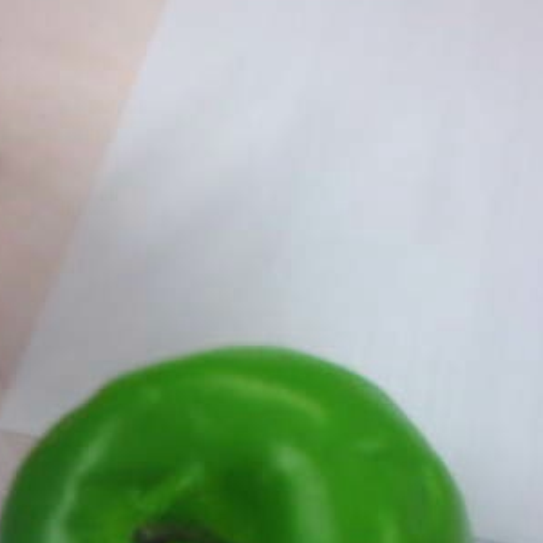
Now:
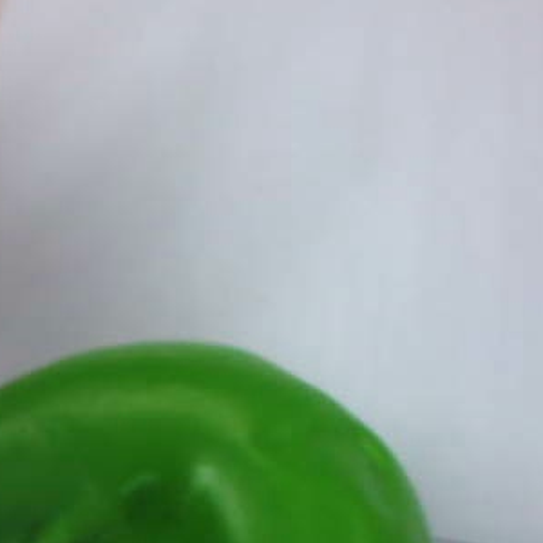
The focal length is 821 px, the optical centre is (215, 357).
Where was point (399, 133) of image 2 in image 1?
[460, 204]
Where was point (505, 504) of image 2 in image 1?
[539, 514]
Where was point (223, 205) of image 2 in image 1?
[308, 254]
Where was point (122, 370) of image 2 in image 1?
[251, 353]
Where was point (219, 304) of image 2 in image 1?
[302, 334]
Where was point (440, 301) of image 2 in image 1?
[490, 344]
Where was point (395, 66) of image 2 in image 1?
[459, 150]
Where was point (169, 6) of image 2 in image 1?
[270, 91]
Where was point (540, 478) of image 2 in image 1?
out of view
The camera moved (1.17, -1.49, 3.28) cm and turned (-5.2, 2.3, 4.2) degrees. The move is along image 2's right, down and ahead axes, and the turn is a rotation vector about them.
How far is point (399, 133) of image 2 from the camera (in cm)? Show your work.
In image 1: (460, 204)
Lens distortion: small
With the camera's turn undone = (460, 204) rotated by (5.2, -2.3, -4.2) degrees = (415, 111)
Disparity in y = 111 − 133 = -22 px
Pixels from centre = 111 − 357 = -246 px
Depth = (focal length × move down − pixels from centre × move ahead) ÷ disparity = (821 × (-1.49) − (-246) × 3.28) ÷ (-22) = (-1223.29 − (-806.88)) ÷ (-22) = -416.41 ÷ (-22) = 18.9 cm
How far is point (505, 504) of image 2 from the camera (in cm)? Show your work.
In image 1: (539, 514)
Lens distortion: small
With the camera's turn undone = (539, 514) rotated by (5.2, -2.3, -4.2) degrees = (506, 414)
Disparity in y = 414 − 504 = -90 px
Pixels from centre = 414 − 357 = 57 px
Depth = (focal length × move down − pixels from centre × move ahead) ÷ disparity = (821 × (-1.49) − 57 × 3.28) ÷ (-90) = (-1223.29 − 186.96) ÷ (-90) = -1410.25 ÷ (-90) = 15.7 cm
